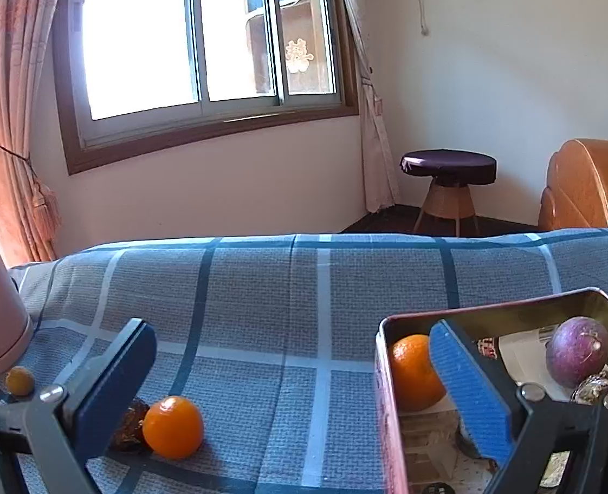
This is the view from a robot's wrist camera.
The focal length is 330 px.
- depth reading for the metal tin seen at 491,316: 20.7 cm
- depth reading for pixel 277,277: 27.2 cm
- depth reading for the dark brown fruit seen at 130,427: 15.9 cm
